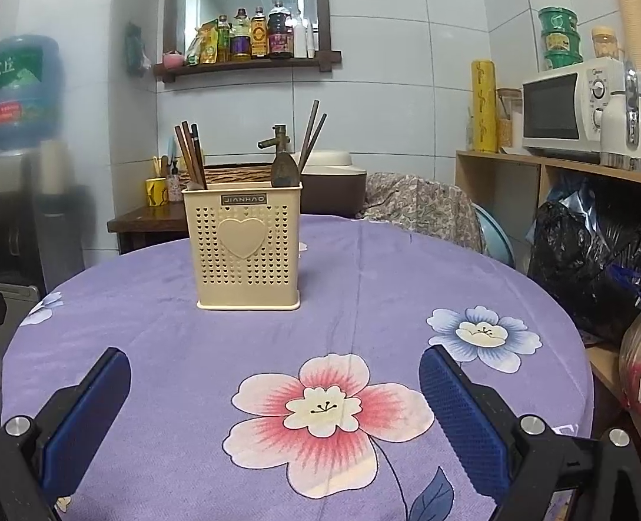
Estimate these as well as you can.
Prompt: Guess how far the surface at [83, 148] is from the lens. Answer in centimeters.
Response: About 99.4 centimeters.

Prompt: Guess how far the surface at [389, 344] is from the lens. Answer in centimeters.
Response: About 37.6 centimeters.

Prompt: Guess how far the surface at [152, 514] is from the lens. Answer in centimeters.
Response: About 16.5 centimeters.

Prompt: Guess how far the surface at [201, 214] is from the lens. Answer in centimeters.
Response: About 40.4 centimeters.

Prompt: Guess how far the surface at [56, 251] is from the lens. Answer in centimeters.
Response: About 94.2 centimeters.

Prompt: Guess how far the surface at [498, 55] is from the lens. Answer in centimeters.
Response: About 123.1 centimeters.

